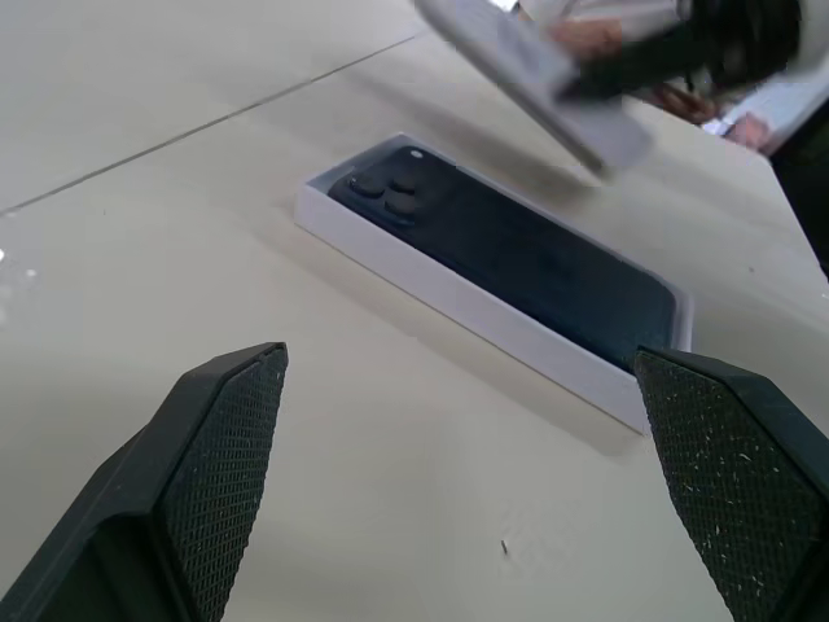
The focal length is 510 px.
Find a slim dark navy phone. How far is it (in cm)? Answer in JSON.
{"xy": [531, 262], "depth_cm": 21.6}
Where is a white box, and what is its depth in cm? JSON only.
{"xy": [586, 375], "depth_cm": 19.1}
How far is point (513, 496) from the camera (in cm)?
16.1
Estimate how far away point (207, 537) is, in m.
0.07
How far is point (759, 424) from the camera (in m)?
0.07
